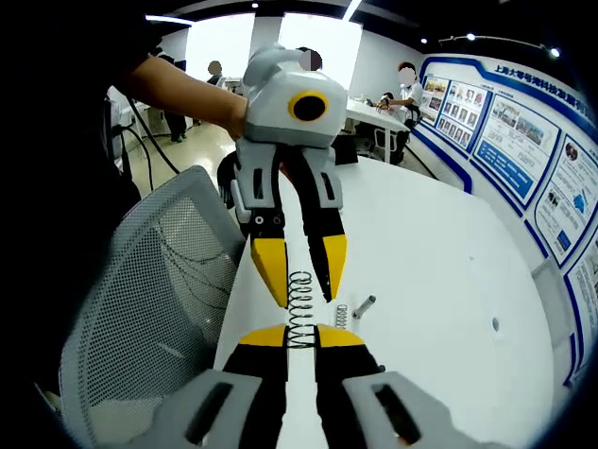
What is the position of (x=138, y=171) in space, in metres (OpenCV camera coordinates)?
(-2.044, -0.696, 1.868)

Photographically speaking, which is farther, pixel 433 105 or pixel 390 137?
pixel 433 105

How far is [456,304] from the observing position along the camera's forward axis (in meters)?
0.30

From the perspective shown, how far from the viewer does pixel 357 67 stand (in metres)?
3.15

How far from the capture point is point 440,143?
2557 mm

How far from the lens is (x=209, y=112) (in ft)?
0.66

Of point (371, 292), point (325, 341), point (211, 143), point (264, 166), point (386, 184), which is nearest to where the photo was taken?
point (325, 341)

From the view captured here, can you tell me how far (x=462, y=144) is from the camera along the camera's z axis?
2.01m

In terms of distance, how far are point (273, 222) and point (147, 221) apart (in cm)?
17.9

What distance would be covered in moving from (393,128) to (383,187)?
1.70 metres

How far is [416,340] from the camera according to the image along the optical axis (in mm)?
244

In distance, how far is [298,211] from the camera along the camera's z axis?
0.44 meters

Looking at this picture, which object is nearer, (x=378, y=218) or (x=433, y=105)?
(x=378, y=218)

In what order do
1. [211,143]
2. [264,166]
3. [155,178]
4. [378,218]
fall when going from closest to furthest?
[264,166] → [378,218] → [155,178] → [211,143]

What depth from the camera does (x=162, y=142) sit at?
101.97 inches

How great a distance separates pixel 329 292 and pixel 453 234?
555 millimetres

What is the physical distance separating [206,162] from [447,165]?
344.8 centimetres

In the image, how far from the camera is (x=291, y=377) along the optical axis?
19.8cm

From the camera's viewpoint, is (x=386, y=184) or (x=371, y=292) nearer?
(x=371, y=292)

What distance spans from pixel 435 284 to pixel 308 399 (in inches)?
13.07

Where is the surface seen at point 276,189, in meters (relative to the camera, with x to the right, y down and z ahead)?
(-0.018, -0.027, 0.152)

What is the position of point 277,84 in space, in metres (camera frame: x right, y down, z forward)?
(-0.014, -0.090, 0.105)

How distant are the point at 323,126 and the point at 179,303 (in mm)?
281
